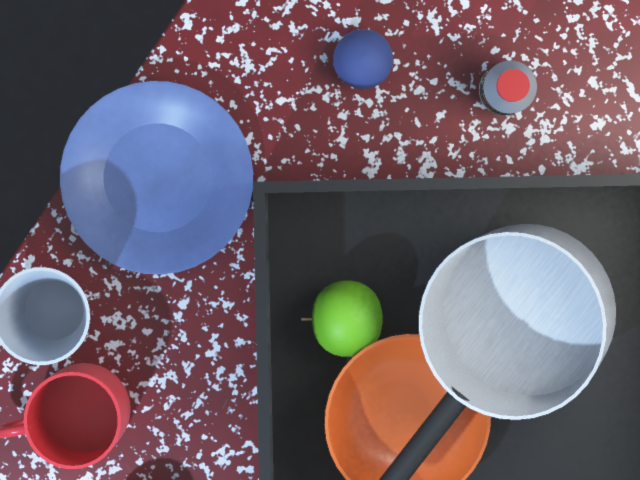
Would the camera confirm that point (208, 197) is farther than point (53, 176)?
No

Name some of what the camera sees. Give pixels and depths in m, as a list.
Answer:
- mug [74,416]: 2.236 m
- bottle [507,88]: 2.121 m

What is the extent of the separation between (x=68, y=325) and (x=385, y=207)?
1.070 ft

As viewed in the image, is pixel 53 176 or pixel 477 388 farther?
pixel 53 176

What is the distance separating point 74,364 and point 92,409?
0.047m

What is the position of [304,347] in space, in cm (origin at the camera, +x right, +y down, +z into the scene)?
(-1.5, 10.4, 223.5)

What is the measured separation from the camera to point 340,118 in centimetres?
223.2

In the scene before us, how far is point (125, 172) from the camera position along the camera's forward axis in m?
2.230

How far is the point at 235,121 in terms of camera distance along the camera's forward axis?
223.3cm

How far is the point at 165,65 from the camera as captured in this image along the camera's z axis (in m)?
2.231

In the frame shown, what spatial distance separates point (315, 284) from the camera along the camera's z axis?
7.327 feet

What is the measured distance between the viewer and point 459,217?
223.2cm

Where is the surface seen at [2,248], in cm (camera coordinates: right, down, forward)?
(-42.2, 1.1, 307.9)

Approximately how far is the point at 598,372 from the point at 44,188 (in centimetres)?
107.2

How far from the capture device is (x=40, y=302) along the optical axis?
7.326ft

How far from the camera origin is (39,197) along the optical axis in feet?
10.096

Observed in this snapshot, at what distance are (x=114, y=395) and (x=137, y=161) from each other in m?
0.238
